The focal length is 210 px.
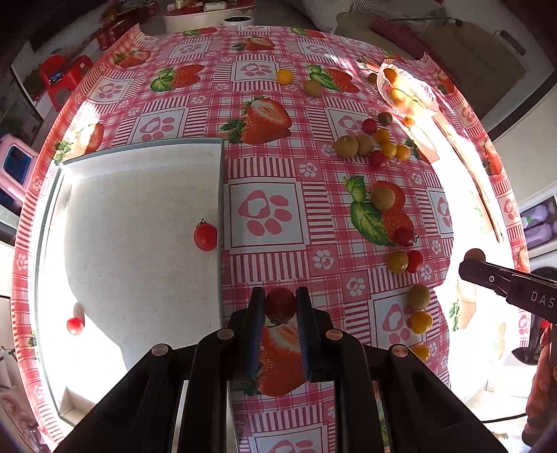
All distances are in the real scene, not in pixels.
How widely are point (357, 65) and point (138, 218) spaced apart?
1.506 ft

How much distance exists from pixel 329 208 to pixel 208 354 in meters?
0.172

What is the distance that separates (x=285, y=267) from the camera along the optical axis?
0.181 meters

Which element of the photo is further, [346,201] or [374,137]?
[374,137]

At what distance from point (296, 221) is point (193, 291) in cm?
10.8

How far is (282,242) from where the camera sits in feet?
0.613

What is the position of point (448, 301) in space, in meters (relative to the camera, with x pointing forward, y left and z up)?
(0.197, -0.207, -0.078)

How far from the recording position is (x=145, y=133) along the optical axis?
19.8 cm

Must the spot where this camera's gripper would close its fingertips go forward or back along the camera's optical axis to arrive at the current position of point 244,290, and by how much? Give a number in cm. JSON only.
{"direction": "forward", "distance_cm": 4.0}

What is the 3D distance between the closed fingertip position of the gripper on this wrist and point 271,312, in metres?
0.017

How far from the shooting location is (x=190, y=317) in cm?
15.3

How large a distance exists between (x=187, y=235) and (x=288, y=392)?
0.163m

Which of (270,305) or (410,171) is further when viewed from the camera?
(410,171)

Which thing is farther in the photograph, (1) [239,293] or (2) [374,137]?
(2) [374,137]

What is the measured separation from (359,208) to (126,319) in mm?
245

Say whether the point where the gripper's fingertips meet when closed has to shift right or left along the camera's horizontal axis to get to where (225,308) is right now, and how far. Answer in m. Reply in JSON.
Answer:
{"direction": "left", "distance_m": 0.045}

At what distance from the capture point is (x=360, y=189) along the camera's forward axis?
0.707 feet

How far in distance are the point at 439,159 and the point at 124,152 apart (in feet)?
1.399

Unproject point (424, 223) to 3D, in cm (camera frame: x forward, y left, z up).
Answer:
(21.9, -17.6, 1.8)

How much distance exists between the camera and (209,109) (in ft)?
0.719

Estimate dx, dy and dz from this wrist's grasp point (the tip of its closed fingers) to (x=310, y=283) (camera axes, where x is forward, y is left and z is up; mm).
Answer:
(50, -25, -4)

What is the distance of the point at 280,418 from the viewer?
14.1cm

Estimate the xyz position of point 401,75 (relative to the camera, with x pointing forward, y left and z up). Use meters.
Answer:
(0.258, -0.217, 0.291)

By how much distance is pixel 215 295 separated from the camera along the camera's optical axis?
0.162m

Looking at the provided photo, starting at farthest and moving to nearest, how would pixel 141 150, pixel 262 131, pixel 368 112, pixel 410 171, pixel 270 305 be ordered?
pixel 368 112
pixel 410 171
pixel 262 131
pixel 141 150
pixel 270 305

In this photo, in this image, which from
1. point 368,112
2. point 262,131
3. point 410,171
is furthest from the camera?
point 368,112

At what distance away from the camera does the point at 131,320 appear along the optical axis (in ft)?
0.464
